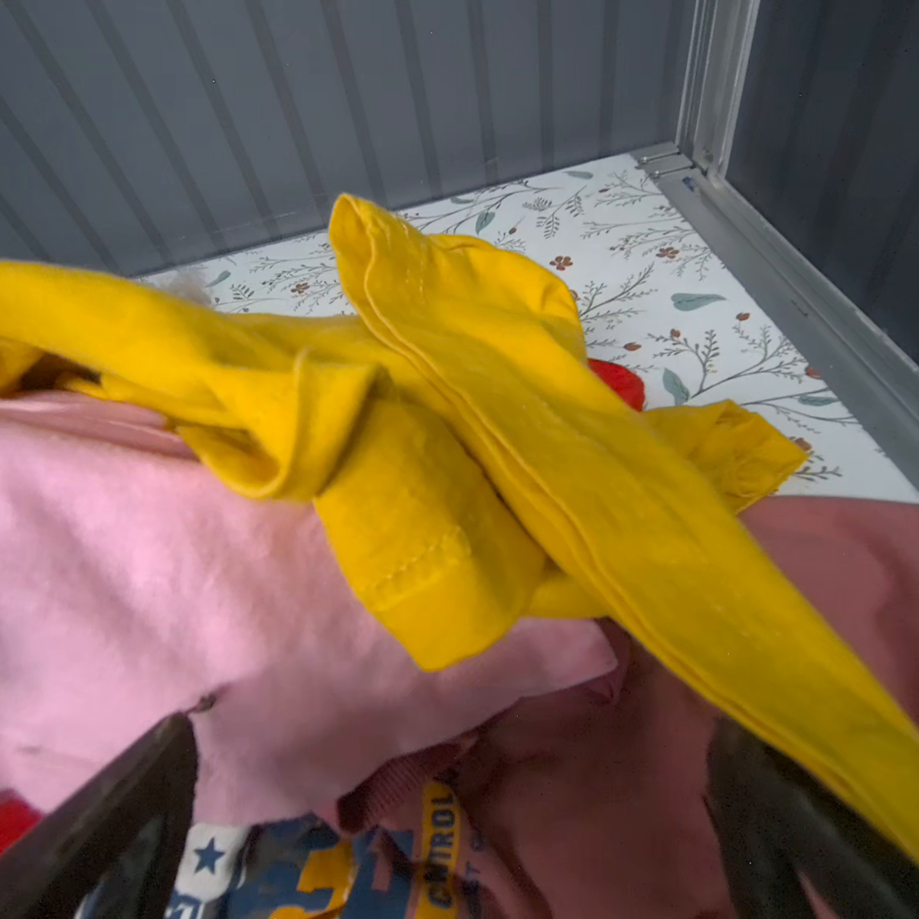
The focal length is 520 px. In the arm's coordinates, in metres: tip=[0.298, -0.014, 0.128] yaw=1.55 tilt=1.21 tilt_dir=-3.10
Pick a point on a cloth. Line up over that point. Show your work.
Cloth: pixel (365, 432)
Spot straight below the gripper: (499, 834)
Error right in the picture ≈ -0.011 m
Error up in the picture ≈ 0.042 m
Picture right, in the arm's axes = (cos(yaw), sin(yaw)) = (cos(1.55), sin(1.55)) = (0.021, 1.000)
Picture up, in the arm's axes = (-sin(yaw), cos(yaw)) = (-1.000, 0.021)
Move = error right × picture right + error up × picture up = -0.011 × (0.021, 1.000) + 0.042 × (-1.000, 0.021) = (-0.042, -0.010) m
Target = tip + move = (0.298, -0.014) + (-0.042, -0.010) = (0.256, -0.024) m
Length of the move = √((-0.042)² + (-0.010)²) = 0.043 m
Lined up already (within 0.02 m)? 0.043 ≥ 0.02, so no
